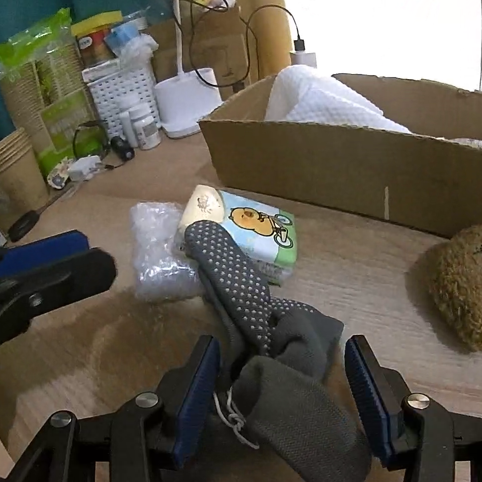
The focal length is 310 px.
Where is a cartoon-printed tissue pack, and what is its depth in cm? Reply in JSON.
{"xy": [246, 230], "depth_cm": 15.6}
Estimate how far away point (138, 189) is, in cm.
29.1
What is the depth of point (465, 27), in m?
0.77
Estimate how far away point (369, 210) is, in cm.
19.6
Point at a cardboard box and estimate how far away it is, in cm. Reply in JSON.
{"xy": [385, 174], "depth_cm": 16.5}
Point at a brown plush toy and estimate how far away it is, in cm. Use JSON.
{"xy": [479, 278], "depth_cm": 11.7}
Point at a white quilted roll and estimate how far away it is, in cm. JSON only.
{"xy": [321, 104], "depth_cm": 17.4}
